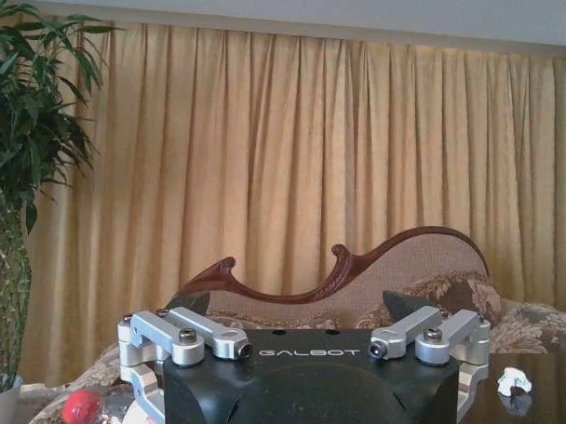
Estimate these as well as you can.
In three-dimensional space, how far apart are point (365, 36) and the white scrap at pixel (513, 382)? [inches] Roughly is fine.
Looks like 96 inches.
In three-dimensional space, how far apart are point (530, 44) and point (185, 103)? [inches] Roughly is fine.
Looks like 92 inches.
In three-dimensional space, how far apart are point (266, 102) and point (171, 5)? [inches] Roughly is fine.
Looks like 31 inches.
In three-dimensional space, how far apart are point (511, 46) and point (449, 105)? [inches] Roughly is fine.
Looks like 23 inches.
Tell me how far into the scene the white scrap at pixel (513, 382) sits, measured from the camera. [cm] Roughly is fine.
Its depth is about 51 centimetres.
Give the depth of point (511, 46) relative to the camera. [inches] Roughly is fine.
Roughly 99 inches from the viewpoint.
